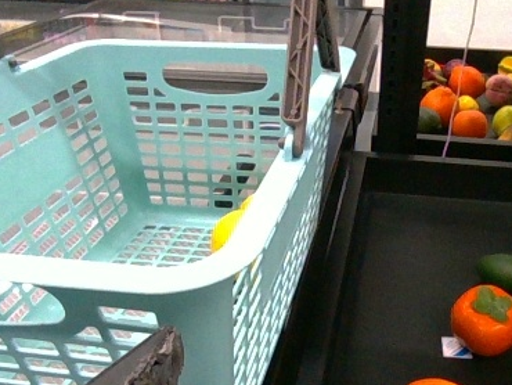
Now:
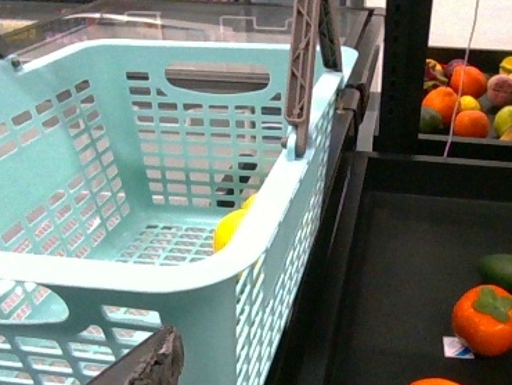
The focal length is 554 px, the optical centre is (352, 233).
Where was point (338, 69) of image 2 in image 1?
[335, 69]
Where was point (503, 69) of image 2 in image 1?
[501, 69]
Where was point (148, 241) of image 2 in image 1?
[146, 242]
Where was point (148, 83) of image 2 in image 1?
[146, 84]
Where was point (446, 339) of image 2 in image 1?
[444, 340]
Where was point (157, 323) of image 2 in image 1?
[153, 324]
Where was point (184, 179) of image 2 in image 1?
[182, 179]
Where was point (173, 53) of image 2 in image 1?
[171, 53]
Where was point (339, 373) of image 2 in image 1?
[338, 373]
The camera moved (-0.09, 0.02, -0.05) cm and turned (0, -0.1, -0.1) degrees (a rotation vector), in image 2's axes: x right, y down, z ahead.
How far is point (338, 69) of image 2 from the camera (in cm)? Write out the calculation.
Same point in image 1: (335, 69)
Lens distortion: small
With the camera's turn undone = (335, 69) rotated by (0, 0.1, 0.1) degrees = (336, 69)
Parallax in x = 336 - 338 = -2 px, too small to triangulate
Estimated depth ≈ 40.5 cm
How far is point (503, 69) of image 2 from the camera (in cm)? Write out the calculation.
Same point in image 1: (501, 69)
Lens distortion: small
With the camera's turn undone = (501, 69) rotated by (0, 0.1, 0.1) degrees = (502, 69)
Parallax in x = 502 - 503 = -1 px, too small to triangulate
Estimated depth ≈ 157.8 cm
